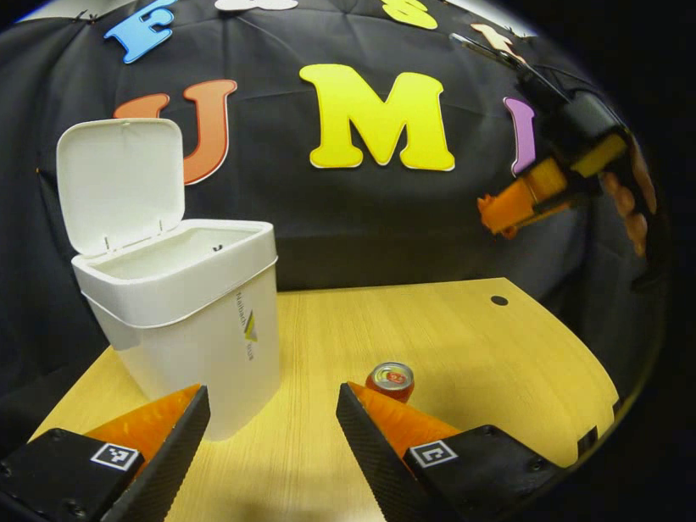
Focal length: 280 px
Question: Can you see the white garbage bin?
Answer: yes

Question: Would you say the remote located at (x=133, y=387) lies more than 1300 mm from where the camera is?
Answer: I don't see a remote.

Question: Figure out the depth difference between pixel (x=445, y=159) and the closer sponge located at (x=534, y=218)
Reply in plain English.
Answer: No sponge in view, so I can't say.

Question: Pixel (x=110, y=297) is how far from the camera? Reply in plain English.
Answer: The depth is 164 mm.

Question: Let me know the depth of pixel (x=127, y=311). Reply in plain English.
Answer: I'd say 158 mm.

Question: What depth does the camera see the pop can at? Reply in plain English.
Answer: Roughly 301 mm.

